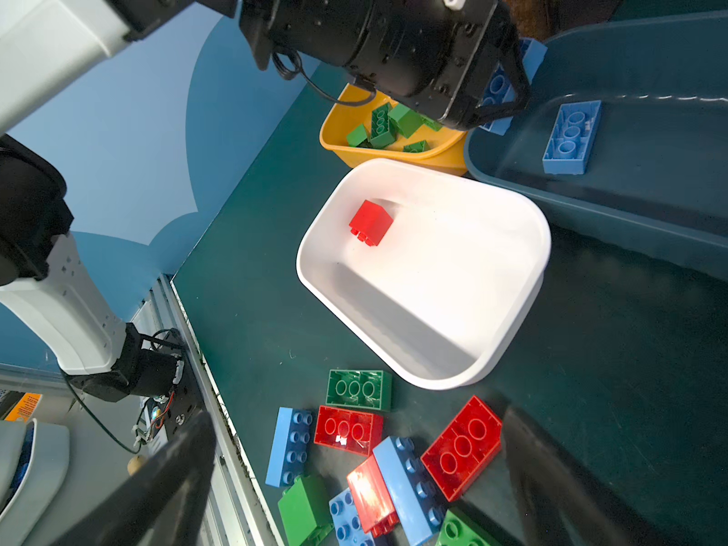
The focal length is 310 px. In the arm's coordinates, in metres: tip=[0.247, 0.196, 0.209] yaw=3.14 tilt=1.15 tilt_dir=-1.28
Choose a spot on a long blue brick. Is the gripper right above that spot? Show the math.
Long blue brick: pixel (287, 461)
Going straight down, the gripper lands at: (484, 452)
Gap right in the image: about -0.184 m
Gap up in the image: about -0.001 m
Image right, in the arm's axes = (cos(yaw), sin(yaw)) = (cos(3.14), sin(3.14)) = (-1.000, 0.002)
Image up, in the arm's axes = (-sin(yaw), cos(yaw)) = (-0.002, -1.000)
Move = gap right * image right + gap up * image up = -0.184 * (-1.000, 0.002) + (-0.001) * (-0.002, -1.000) = (0.184, 0.001) m
New position = tip + move = (0.247, 0.196) + (0.184, 0.001) = (0.431, 0.197) m
Length of the move = sqrt(0.184^2 + 0.001^2) = 0.184 m
Lined up (within 0.02 m)? 0.184 >= 0.02, so no
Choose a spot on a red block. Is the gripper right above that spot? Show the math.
Red block: pixel (466, 446)
Going straight down, the gripper lands at: (484, 452)
Gap right in the image: about -0.013 m
Gap up in the image: about 0.004 m
Image right, in the arm's axes = (cos(yaw), sin(yaw)) = (cos(3.14), sin(3.14)) = (-1.000, 0.002)
Image up, in the arm's axes = (-sin(yaw), cos(yaw)) = (-0.002, -1.000)
Move = gap right * image right + gap up * image up = -0.013 * (-1.000, 0.002) + 0.004 * (-0.002, -1.000) = (0.013, -0.004) m
New position = tip + move = (0.247, 0.196) + (0.013, -0.004) = (0.260, 0.192) m
Length of the move = sqrt(0.013^2 + (-0.004)^2) = 0.014 m
Lined up (within 0.02 m)? 0.014 < 0.02, so yes
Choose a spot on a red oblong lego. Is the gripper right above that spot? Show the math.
Red oblong lego: pixel (378, 518)
Going straight down, the gripper lands at: (484, 452)
Gap right in the image: about -0.084 m
Gap up in the image: about -0.037 m
Image right, in the arm's axes = (cos(yaw), sin(yaw)) = (cos(3.14), sin(3.14)) = (-1.000, 0.002)
Image up, in the arm's axes = (-sin(yaw), cos(yaw)) = (-0.002, -1.000)
Move = gap right * image right + gap up * image up = -0.084 * (-1.000, 0.002) + (-0.037) * (-0.002, -1.000) = (0.084, 0.037) m
New position = tip + move = (0.247, 0.196) + (0.084, 0.037) = (0.331, 0.233) m
Length of the move = sqrt(0.084^2 + 0.037^2) = 0.092 m
Lined up (within 0.02 m)? 0.092 >= 0.02, so no
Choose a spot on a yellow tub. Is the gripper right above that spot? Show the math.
Yellow tub: pixel (445, 158)
Going straight down, the gripper lands at: (484, 452)
Gap right in the image: about 0.028 m (as if seen from straight overhead; perspective puts the point's pixel left of the landing spot)
Gap up in the image: about 0.248 m
Image right, in the arm's axes = (cos(yaw), sin(yaw)) = (cos(3.14), sin(3.14)) = (-1.000, 0.002)
Image up, in the arm's axes = (-sin(yaw), cos(yaw)) = (-0.002, -1.000)
Move = gap right * image right + gap up * image up = 0.028 * (-1.000, 0.002) + 0.248 * (-0.002, -1.000) = (-0.028, -0.248) m
New position = tip + move = (0.247, 0.196) + (-0.028, -0.248) = (0.219, -0.052) m
Length of the move = sqrt((-0.028)^2 + (-0.248)^2) = 0.250 m
Lined up (within 0.02 m)? 0.250 >= 0.02, so no
